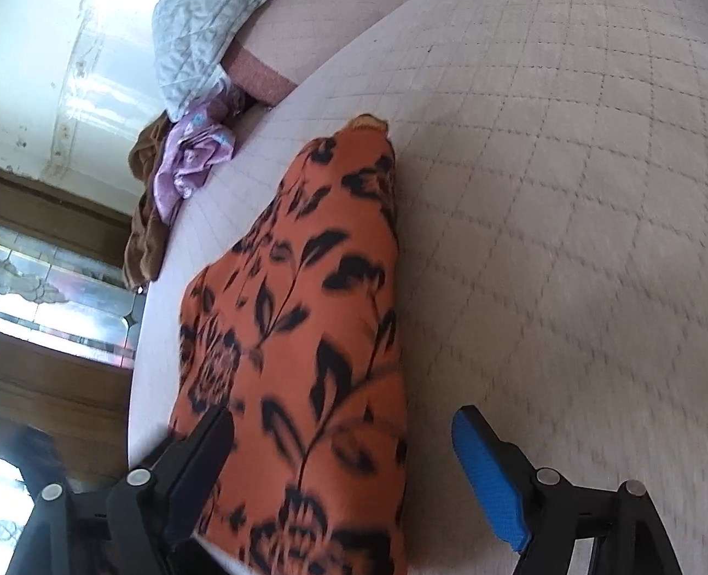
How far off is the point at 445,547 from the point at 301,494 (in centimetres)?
7.3

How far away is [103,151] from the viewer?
1000 millimetres

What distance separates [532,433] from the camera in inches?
4.57

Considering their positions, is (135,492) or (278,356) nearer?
(135,492)

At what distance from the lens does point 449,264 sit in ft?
0.577

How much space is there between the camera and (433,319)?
172 millimetres

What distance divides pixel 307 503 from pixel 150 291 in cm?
75.7

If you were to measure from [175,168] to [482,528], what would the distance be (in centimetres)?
68.7

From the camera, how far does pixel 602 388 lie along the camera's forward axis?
101mm

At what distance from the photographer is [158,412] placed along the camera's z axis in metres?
0.433

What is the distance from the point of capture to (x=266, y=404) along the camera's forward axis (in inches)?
6.28

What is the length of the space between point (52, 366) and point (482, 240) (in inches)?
48.47

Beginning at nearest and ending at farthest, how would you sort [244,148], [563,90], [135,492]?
[135,492] < [563,90] < [244,148]

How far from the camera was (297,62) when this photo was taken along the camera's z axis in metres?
0.470

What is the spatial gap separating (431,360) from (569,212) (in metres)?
0.101

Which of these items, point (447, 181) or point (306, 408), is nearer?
point (306, 408)

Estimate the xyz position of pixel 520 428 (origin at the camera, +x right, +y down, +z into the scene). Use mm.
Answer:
(70, 57, 120)

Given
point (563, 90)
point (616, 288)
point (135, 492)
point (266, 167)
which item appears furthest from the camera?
point (266, 167)

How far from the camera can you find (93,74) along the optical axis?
94.6 centimetres

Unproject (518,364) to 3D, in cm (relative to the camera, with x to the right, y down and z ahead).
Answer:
(7.1, 3.2, 13.2)

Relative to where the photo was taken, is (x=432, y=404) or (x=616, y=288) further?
(x=432, y=404)

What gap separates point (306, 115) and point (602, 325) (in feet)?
1.350

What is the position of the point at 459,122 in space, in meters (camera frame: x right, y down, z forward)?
(0.072, -0.112, 0.203)
